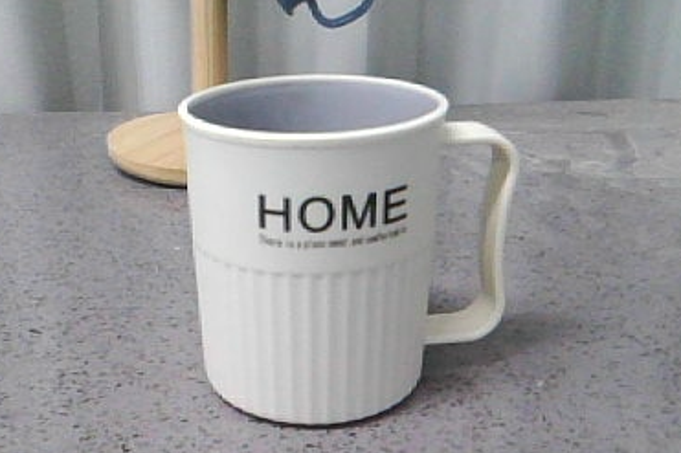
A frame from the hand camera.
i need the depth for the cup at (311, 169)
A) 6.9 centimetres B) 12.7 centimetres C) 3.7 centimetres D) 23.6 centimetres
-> D)
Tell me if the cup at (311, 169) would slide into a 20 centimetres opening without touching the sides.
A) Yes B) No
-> A)
